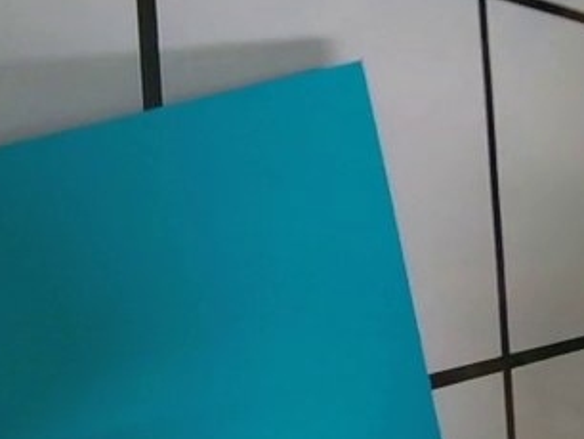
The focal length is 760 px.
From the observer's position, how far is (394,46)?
0.582 ft

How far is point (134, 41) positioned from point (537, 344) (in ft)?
0.45

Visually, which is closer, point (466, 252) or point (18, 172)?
point (18, 172)

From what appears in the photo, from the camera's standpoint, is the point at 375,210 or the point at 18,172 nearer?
the point at 18,172

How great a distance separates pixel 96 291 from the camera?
0.12m

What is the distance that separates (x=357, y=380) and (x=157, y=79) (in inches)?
2.88

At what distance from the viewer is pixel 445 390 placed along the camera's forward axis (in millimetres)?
181

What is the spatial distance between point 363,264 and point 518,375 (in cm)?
6.9

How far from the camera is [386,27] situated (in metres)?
0.18

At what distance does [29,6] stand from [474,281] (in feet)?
0.40

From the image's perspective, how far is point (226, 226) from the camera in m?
0.14

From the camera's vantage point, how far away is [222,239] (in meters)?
0.14

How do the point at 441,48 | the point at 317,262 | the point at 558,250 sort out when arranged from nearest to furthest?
the point at 317,262 → the point at 441,48 → the point at 558,250

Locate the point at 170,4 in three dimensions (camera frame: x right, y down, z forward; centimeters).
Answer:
(-2.2, -3.9, 14.1)

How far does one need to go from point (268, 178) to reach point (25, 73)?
0.154ft

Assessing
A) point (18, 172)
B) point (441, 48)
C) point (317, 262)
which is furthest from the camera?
point (441, 48)

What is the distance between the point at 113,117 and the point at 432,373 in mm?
96

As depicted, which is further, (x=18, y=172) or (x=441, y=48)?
(x=441, y=48)

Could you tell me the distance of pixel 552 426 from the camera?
0.21m

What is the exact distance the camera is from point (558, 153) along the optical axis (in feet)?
0.72

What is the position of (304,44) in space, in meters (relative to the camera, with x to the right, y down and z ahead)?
(0.003, -0.036, 0.160)

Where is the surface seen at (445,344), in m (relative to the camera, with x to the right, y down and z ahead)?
(0.038, 0.031, 0.182)

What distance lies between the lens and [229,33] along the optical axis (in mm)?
148
